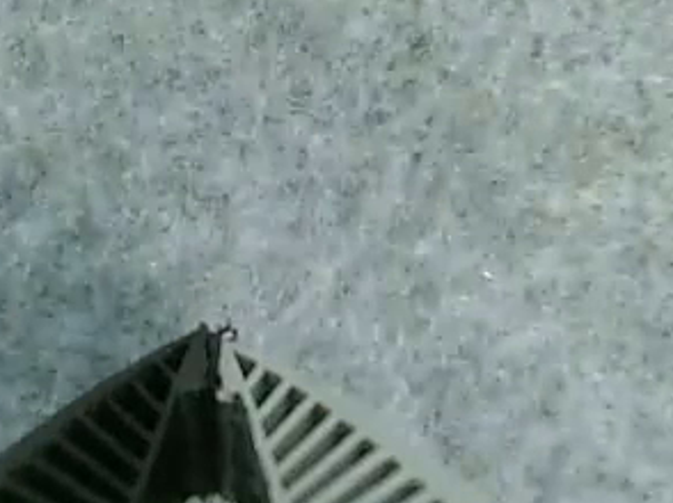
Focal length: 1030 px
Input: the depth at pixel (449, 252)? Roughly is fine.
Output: 140 millimetres
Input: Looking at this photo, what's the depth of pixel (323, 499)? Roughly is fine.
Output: 97 millimetres
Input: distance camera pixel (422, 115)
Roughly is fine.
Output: 141 millimetres
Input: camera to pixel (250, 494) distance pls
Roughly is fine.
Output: 108 millimetres
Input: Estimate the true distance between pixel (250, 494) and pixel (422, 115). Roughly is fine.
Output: 59 millimetres
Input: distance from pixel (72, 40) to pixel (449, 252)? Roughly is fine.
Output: 60 millimetres
